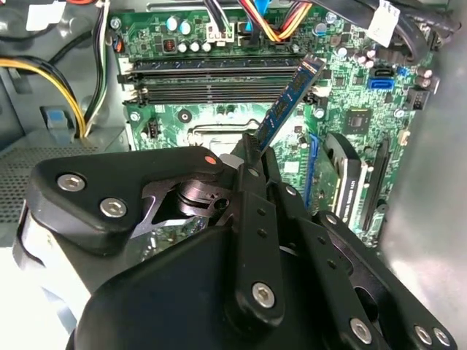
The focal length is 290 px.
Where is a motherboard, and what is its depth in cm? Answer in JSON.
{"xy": [201, 87], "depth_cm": 23.0}
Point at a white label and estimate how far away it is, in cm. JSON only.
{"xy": [384, 20], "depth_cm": 14.4}
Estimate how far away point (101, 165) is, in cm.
8.4
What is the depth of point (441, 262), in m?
0.22
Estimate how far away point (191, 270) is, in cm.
7.1
